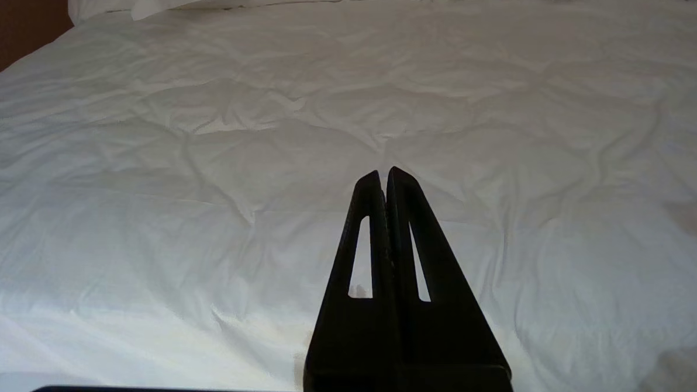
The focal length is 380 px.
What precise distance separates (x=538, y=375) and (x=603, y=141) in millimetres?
380

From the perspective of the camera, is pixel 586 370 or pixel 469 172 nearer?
pixel 586 370

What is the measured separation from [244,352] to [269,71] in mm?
547

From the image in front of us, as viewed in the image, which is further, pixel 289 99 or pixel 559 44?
pixel 559 44

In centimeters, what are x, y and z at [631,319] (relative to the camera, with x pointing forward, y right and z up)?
(36.9, 28.0, -12.2)

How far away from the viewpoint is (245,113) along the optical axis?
64.2cm

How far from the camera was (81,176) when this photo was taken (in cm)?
52.6

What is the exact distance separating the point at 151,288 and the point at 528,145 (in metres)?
0.527

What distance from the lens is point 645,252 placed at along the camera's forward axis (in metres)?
0.409

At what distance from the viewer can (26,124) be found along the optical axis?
2.061ft

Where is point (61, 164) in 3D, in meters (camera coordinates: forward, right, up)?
(0.546, -0.410, 0.045)

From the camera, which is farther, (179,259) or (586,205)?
(586,205)

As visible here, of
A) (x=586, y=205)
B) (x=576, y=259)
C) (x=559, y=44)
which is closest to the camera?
(x=576, y=259)

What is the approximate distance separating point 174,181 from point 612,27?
0.991 metres

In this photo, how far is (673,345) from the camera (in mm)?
358

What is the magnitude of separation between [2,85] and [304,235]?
73.6cm

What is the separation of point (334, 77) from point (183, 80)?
0.290 meters

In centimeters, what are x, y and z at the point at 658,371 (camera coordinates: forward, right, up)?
(35.1, 29.2, -16.5)

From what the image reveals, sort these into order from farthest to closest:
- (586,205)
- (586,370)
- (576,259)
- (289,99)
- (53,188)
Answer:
(289,99)
(53,188)
(586,205)
(576,259)
(586,370)

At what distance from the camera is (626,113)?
24.10 inches

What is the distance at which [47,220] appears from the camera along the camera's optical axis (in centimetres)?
46.9

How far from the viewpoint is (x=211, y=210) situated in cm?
47.4

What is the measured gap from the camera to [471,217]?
45.1 centimetres
